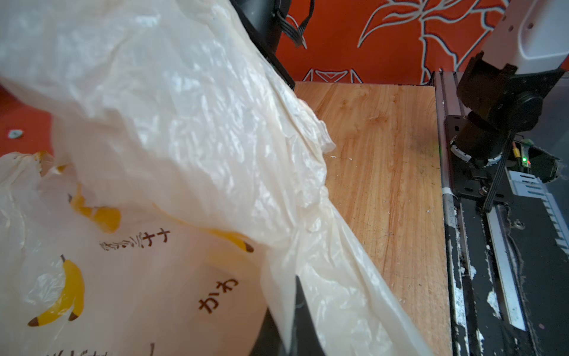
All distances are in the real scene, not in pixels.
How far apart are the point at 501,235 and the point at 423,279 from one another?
0.124 m

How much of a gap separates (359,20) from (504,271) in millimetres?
588

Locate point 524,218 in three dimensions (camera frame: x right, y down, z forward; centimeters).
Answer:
(31.6, 5.8, 26.6)

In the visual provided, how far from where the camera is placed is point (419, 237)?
270mm

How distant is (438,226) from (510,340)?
0.384 ft

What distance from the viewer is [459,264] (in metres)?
0.245

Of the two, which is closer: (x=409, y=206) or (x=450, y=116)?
(x=409, y=206)

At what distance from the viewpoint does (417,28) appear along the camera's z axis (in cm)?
50.9

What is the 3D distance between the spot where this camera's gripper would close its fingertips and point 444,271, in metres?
0.246

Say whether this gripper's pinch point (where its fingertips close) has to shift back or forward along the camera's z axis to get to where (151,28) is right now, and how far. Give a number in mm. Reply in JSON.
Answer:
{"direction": "back", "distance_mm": 28}

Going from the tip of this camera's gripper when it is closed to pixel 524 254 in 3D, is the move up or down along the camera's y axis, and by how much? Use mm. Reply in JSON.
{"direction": "down", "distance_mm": 42}

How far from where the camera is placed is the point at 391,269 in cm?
25.1

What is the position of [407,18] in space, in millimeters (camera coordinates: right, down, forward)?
(302, -364, 504)

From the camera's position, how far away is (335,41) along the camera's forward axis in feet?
1.969

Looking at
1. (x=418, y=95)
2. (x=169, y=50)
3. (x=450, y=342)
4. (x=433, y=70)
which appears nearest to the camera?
(x=169, y=50)

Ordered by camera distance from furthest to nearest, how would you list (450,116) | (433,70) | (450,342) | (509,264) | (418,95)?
(433,70), (418,95), (450,116), (509,264), (450,342)

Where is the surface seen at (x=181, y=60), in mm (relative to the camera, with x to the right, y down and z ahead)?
(-36, -35, 67)

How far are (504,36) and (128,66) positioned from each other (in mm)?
378

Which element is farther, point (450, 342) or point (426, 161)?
point (426, 161)

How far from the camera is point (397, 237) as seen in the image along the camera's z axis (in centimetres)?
27.5

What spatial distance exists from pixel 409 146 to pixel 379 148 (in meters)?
0.054

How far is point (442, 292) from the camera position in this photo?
0.750ft

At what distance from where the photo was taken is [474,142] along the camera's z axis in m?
0.315

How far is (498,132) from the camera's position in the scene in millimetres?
287

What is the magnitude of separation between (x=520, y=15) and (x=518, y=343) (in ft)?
1.060

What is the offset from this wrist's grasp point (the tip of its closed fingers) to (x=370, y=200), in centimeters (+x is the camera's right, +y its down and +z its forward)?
(13.2, -0.9, 22.4)

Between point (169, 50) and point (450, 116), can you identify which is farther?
point (450, 116)
